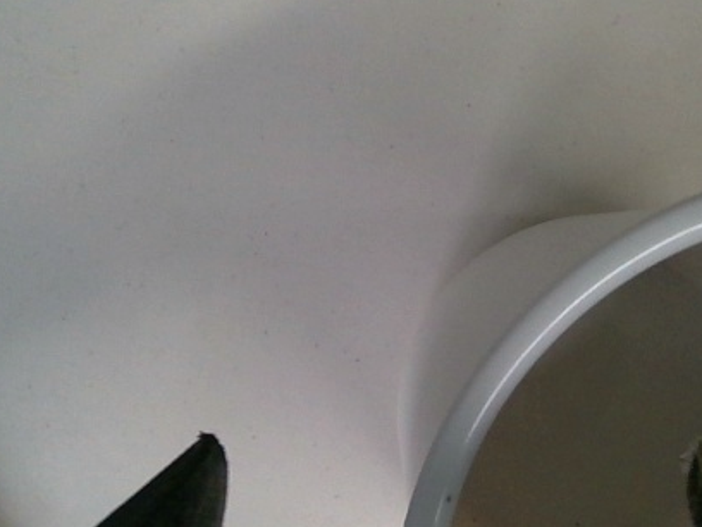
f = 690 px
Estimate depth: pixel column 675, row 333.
About 14.8 cm.
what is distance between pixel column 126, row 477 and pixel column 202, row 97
roughly 8.6 cm
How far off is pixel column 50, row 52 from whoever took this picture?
Somewhere near 15.4 cm.
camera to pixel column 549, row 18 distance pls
15.2 cm from the camera.
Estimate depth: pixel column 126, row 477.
I'd estimate 15.4 cm.
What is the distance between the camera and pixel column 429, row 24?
I'd say 15.2 cm.
